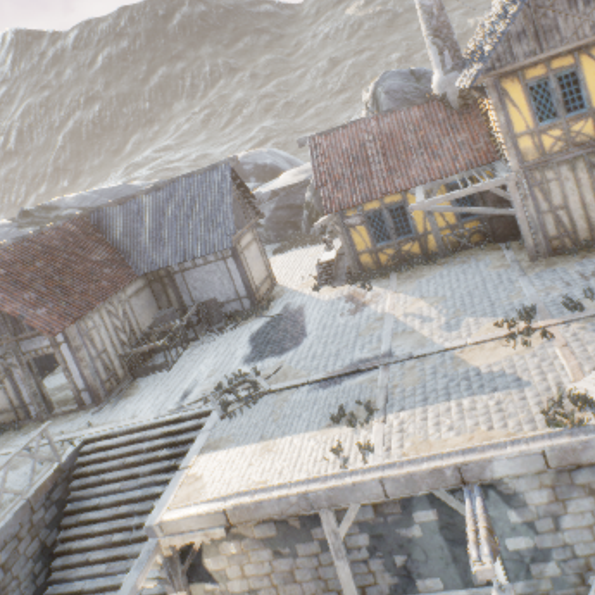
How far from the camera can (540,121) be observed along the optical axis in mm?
15579

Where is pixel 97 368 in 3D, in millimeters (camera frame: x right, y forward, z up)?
(-6684, 19334, -2181)

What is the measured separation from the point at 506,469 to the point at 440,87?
582 inches

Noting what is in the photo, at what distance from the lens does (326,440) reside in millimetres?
12638

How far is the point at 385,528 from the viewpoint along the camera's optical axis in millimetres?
11237

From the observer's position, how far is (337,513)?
11428 mm

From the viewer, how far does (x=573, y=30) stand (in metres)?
14.3

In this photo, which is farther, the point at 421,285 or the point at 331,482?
the point at 421,285

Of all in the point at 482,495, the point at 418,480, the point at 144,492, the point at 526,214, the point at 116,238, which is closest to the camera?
the point at 482,495

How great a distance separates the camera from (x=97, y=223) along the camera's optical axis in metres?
24.2

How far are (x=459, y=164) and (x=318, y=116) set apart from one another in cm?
5700

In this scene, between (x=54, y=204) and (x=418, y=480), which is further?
(x=54, y=204)

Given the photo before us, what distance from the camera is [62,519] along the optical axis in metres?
16.3

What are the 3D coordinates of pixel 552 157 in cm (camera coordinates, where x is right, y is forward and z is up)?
(764, 1588, 421)

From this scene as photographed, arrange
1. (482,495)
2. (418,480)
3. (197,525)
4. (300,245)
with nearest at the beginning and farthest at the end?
(482,495)
(418,480)
(197,525)
(300,245)

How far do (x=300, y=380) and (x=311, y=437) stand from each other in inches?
106

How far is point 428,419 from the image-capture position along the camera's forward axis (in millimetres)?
11883

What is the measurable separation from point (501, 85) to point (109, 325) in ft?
50.7

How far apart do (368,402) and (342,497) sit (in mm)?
2649

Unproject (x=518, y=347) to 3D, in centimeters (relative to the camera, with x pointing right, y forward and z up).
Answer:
(511, 1310, -105)

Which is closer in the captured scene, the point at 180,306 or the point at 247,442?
the point at 247,442

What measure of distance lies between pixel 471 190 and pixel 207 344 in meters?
11.0

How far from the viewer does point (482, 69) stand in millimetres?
14534
